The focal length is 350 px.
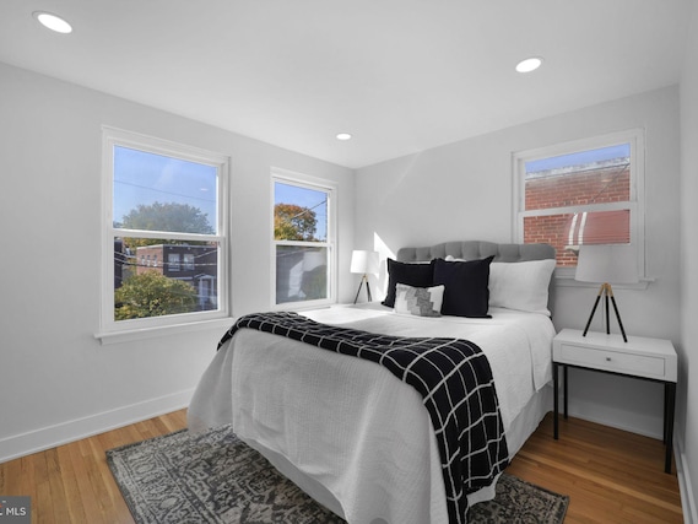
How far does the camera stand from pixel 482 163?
3397 mm

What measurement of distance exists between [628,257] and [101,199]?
11.9 feet

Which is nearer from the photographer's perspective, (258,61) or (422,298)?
(258,61)

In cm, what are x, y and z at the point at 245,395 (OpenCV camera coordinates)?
(-61, 79, 203)

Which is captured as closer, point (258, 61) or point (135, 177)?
point (258, 61)

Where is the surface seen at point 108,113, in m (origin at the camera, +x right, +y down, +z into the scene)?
(-1.80, -1.11, 2.54)

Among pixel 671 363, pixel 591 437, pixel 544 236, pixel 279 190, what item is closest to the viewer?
pixel 671 363

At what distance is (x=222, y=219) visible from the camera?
328cm

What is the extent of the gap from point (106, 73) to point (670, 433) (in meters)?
4.11

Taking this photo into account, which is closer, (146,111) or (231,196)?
(146,111)

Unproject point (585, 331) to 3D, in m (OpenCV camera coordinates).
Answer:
(1.68, 0.50, 2.53)

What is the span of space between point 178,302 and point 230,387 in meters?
1.17

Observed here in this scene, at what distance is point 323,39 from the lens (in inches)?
77.2

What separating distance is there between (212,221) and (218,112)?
0.97 m

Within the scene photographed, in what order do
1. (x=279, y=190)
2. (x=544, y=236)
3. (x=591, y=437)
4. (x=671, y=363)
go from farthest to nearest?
(x=279, y=190) > (x=544, y=236) > (x=591, y=437) > (x=671, y=363)

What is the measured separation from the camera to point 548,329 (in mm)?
2580

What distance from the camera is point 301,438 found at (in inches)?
65.1

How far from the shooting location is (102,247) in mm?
2529

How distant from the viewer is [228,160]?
3282 mm

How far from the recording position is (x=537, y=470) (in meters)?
2.09

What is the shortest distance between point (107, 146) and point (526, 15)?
9.41 feet

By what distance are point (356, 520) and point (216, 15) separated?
2385 millimetres

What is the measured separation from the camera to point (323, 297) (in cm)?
434
